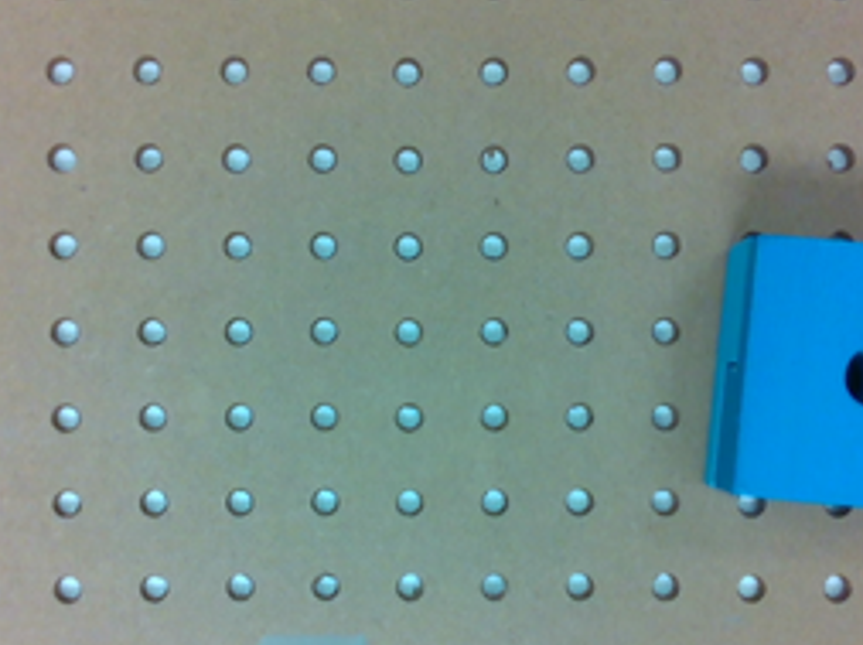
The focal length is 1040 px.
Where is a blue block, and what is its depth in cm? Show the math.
Location: (837, 360)
Opposite edges: (832, 504), (854, 243)
Size in pixels = sqrt((854 - 832)^2 + (504 - 243)^2) = 262 px
Physical size: about 7.0 cm
Depth = focal length * physical size / size in pixels = 1040 * 7.0 / 262 = 27.8 cm
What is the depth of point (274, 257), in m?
0.308
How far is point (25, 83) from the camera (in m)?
0.307
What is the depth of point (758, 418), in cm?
28.1
